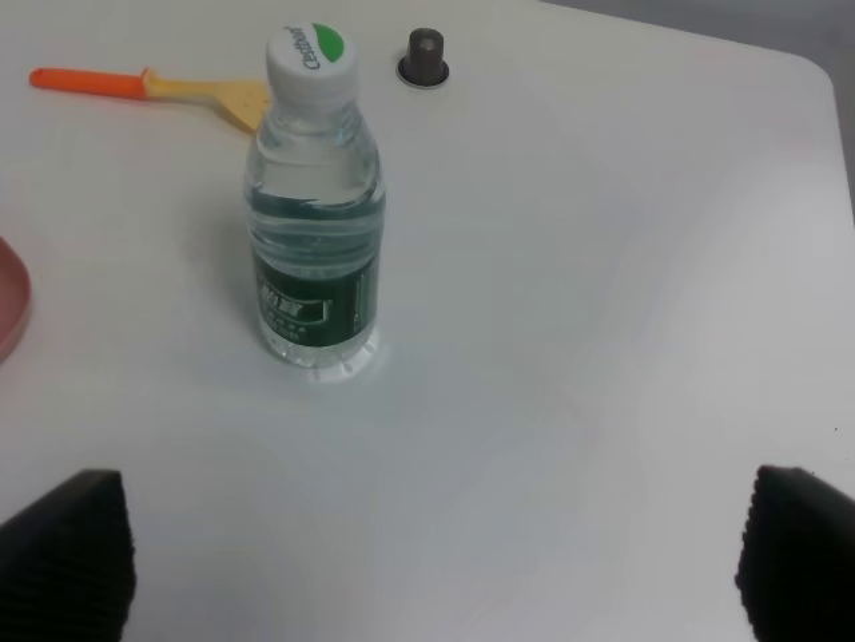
Input: how much further does the gripper need to advance to be level with the bottle
Measure in cm.
Output: 21.5 cm
Input: Shift the hand to face the orange-handled spatula: how much over and up or down, in cm?
Output: left: 10.5 cm, up: 0.5 cm
Input: what's the in-plane offset to the bottle from the tool tip's line
Measure in cm.
Output: left: 4.1 cm, up: 0.2 cm
